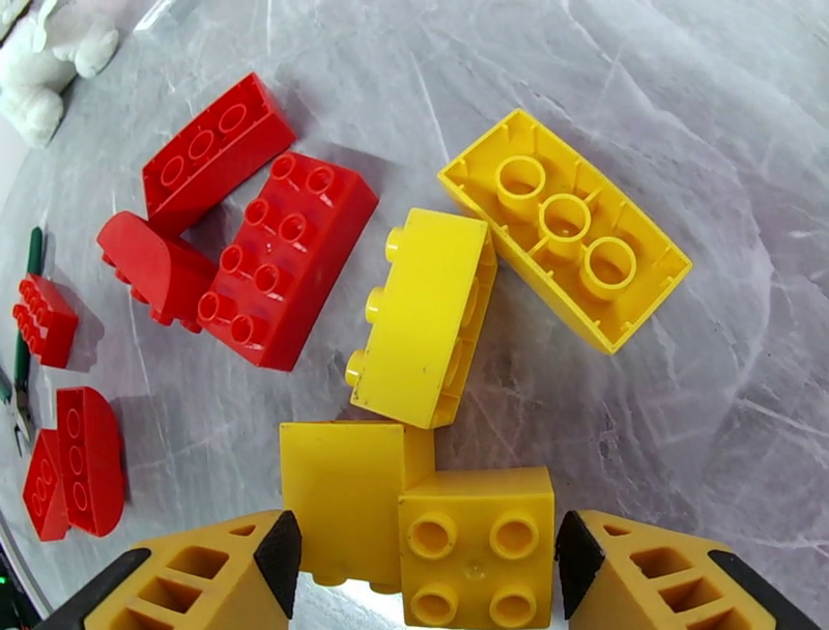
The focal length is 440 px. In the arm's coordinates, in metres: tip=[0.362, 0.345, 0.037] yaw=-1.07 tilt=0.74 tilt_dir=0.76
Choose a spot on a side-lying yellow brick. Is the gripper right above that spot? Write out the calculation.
Side-lying yellow brick: pixel (425, 316)
Where the gripper would land: (435, 535)
Offset right in the picture ≈ 0.000 m
Offset up in the picture ≈ 0.049 m
Picture right, in the arm's axes = (cos(yaw), sin(yaw)) = (cos(-1.07), sin(-1.07)) = (0.480, -0.877)
Picture up, in the arm's axes = (-sin(yaw), cos(yaw)) = (0.877, 0.480)
Move = offset right · picture right + offset up · picture up = 0.000 · (0.480, -0.877) + 0.049 · (0.877, 0.480) = (0.043, 0.024) m
Goal = tip + move = (0.362, 0.345) + (0.043, 0.024) = (0.405, 0.369) m
Distance to move = √(0.043² + 0.024²) = 0.049 m
Lined up (within 0.02 m)? 0.049 ≥ 0.02, so no
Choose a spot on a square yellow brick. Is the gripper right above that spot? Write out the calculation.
Square yellow brick: pixel (477, 560)
Where the gripper would land: (435, 535)
Offset right in the picture ≈ 0.011 m
Offset up in the picture ≈ -0.004 m
Picture right, in the arm's axes = (cos(yaw), sin(yaw)) = (cos(-1.07), sin(-1.07)) = (0.480, -0.877)
Picture up, in the arm's axes = (-sin(yaw), cos(yaw)) = (0.877, 0.480)
Move = offset right · picture right + offset up · picture up = 0.011 · (0.480, -0.877) + (-0.004) · (0.877, 0.480) = (0.002, -0.012) m
Goal = tip + move = (0.362, 0.345) + (0.002, -0.012) = (0.364, 0.333) m
Distance to move = √(0.002² + (-0.012)²) = 0.012 m
Lined up (within 0.02 m)? 0.012 < 0.02, so yes
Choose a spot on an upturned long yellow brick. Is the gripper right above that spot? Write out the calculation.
Upturned long yellow brick: pixel (565, 228)
Where the gripper would land: (435, 535)
Offset right in the picture ≈ 0.033 m
Offset up in the picture ≈ 0.073 m
Picture right, in the arm's axes = (cos(yaw), sin(yaw)) = (cos(-1.07), sin(-1.07)) = (0.480, -0.877)
Picture up, in the arm's axes = (-sin(yaw), cos(yaw)) = (0.877, 0.480)
Move = offset right · picture right + offset up · picture up = 0.033 · (0.480, -0.877) + 0.073 · (0.877, 0.480) = (0.080, 0.006) m
Goal = tip + move = (0.362, 0.345) + (0.080, 0.006) = (0.442, 0.351) m
Distance to move = √(0.080² + 0.006²) = 0.080 m
Lined up (within 0.02 m)? 0.080 ≥ 0.02, so no
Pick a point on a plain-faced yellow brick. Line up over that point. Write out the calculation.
Plain-faced yellow brick: pixel (348, 486)
Where the gripper would land: (435, 535)
Offset right in the picture ≈ -0.018 m
Offset up in the picture ≈ 0.011 m
Picture right, in the arm's axes = (cos(yaw), sin(yaw)) = (cos(-1.07), sin(-1.07)) = (0.480, -0.877)
Picture up, in the arm's axes = (-sin(yaw), cos(yaw)) = (0.877, 0.480)
Move = offset right · picture right + offset up · picture up = -0.018 · (0.480, -0.877) + 0.011 · (0.877, 0.480) = (0.001, 0.021) m
Goal = tip + move = (0.362, 0.345) + (0.001, 0.021) = (0.363, 0.366) m
Distance to move = √(0.001² + 0.021²) = 0.021 m
Lined up before the move (within 0.02 m)? 0.021 ≥ 0.02, so no
